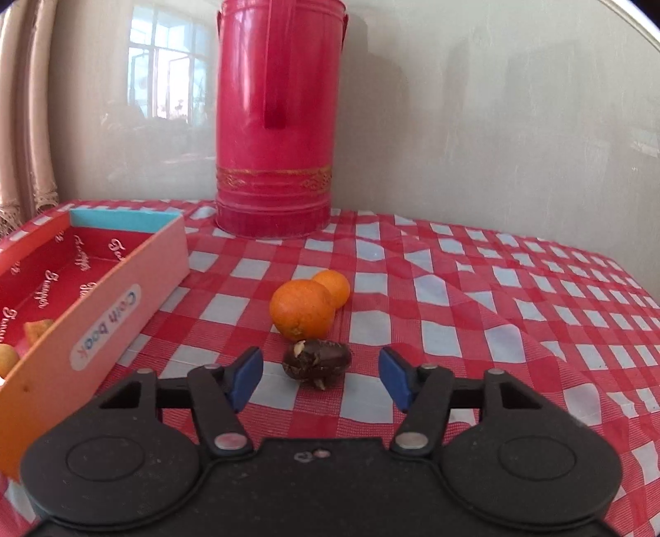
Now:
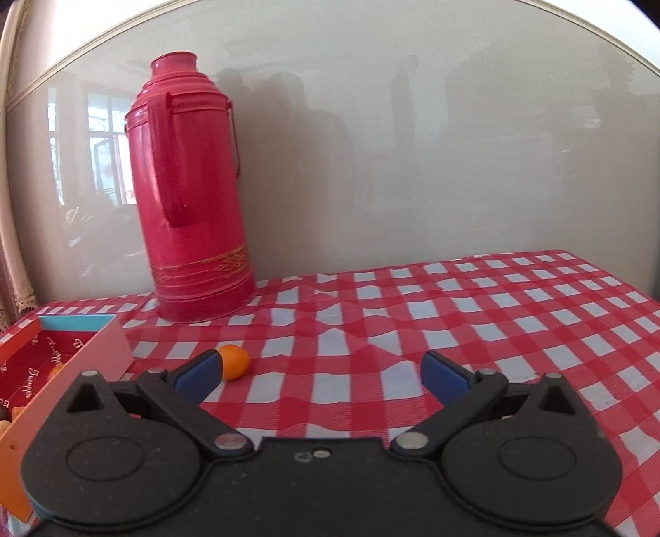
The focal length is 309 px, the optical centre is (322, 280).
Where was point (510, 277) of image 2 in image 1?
[573, 269]
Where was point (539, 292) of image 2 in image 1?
[598, 291]
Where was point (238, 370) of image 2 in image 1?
[339, 302]
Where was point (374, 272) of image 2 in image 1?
[450, 227]
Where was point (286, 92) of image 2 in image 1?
[398, 25]
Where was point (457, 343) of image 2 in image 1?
[544, 318]
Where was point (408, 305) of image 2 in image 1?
[493, 269]
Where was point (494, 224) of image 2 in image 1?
[562, 214]
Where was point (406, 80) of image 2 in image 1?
[516, 52]
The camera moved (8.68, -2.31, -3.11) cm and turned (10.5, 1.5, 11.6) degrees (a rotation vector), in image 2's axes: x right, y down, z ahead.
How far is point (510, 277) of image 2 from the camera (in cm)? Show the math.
Same point in image 1: (573, 269)
Lens distortion: too large to triangulate
Depth ≈ 39.0 cm
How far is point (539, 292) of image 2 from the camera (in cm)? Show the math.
Same point in image 1: (598, 291)
Lens distortion: too large to triangulate
Depth ≈ 33.5 cm
